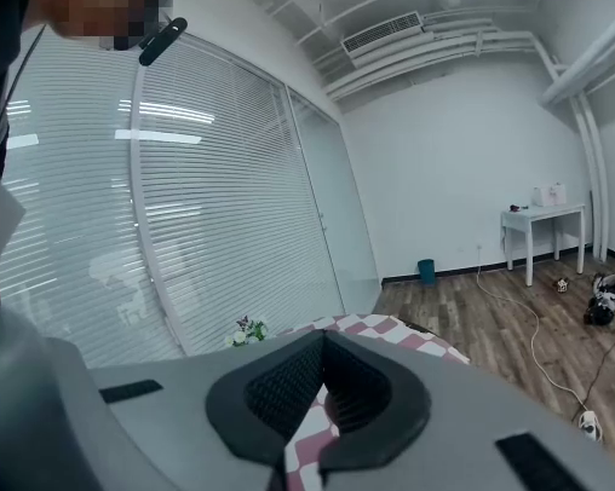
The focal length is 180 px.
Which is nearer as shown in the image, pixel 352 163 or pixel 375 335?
pixel 375 335

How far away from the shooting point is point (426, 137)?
5.833 ft

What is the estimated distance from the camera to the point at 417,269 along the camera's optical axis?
2.21 metres

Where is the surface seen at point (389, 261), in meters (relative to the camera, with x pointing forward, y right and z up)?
(2.374, 1.136, -0.233)

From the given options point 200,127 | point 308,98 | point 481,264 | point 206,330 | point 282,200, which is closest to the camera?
point 206,330

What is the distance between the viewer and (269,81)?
3.707 ft

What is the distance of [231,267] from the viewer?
0.77 meters

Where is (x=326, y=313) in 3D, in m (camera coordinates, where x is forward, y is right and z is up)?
(1.254, 0.128, -0.491)

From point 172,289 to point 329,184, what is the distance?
1.44 metres

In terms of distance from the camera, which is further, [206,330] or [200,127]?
[200,127]

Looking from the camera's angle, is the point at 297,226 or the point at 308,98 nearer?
the point at 297,226

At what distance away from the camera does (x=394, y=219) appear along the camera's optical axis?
2.22m

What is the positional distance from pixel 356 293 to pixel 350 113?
2425 millimetres

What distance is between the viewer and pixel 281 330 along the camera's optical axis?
3.035ft

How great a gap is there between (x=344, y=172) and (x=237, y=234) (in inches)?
61.11

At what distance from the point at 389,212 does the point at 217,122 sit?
2127 mm

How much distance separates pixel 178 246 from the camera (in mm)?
608

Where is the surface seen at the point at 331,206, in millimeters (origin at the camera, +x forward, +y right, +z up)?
(1552, 203, 344)

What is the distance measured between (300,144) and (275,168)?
420mm

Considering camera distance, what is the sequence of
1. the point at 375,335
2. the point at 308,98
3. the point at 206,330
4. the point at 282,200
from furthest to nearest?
the point at 308,98 → the point at 282,200 → the point at 206,330 → the point at 375,335

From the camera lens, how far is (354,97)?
212.0 centimetres

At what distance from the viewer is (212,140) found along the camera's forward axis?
2.476 ft

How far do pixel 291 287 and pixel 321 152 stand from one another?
4.088 feet
